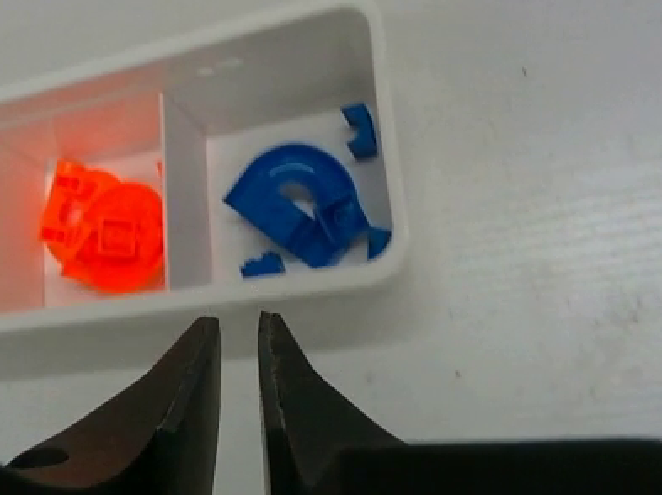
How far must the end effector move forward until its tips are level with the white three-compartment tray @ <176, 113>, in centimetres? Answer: around 13.0 centimetres
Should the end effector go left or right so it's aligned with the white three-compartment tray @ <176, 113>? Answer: left
